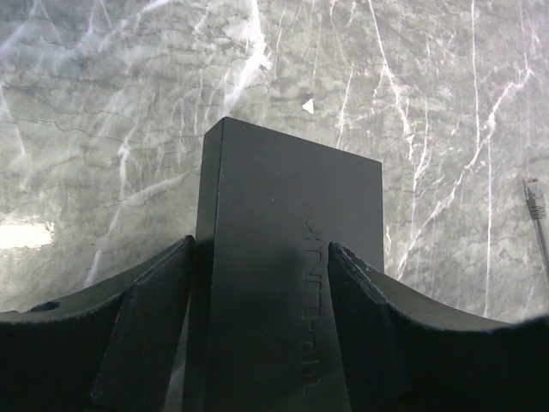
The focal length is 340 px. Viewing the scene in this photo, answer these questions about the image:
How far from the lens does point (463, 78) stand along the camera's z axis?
31.3cm

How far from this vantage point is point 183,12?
169mm

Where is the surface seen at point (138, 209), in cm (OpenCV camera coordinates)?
(-5.8, 0.1, 14.5)

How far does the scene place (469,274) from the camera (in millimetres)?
271

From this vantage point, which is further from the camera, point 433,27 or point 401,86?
point 433,27

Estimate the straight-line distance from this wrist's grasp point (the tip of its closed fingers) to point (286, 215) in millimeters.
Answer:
19

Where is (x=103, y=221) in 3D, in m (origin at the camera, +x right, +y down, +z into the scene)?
(-0.070, 0.006, 0.137)

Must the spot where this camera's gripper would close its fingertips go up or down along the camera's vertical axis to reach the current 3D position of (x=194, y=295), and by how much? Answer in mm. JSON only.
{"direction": "down", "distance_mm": 20}

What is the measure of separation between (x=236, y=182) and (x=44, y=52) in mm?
93

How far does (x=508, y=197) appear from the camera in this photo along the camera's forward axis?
12.79 inches

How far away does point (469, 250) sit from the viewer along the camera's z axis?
0.904ft

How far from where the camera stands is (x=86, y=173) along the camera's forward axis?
136 mm

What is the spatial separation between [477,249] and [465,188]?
5.3cm

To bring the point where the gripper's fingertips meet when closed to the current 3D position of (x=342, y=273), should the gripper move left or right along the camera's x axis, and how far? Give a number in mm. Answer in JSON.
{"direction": "right", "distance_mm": 31}

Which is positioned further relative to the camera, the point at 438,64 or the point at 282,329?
the point at 438,64

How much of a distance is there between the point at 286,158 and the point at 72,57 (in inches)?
3.97

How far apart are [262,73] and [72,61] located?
9.4 cm

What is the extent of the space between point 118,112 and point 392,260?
0.603ft

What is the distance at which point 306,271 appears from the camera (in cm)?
15.5

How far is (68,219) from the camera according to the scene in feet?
0.429

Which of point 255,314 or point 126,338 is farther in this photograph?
point 255,314

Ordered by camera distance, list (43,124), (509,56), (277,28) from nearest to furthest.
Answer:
(43,124) → (277,28) → (509,56)

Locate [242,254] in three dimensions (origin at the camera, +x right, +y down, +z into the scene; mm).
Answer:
(-13, 19, 139)

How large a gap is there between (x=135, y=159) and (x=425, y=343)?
0.133 meters

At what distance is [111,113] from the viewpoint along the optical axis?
14.4 centimetres

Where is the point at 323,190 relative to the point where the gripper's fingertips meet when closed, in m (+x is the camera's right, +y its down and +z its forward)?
(0.031, -0.026, 0.017)

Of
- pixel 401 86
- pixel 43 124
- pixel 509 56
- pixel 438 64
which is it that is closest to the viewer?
pixel 43 124
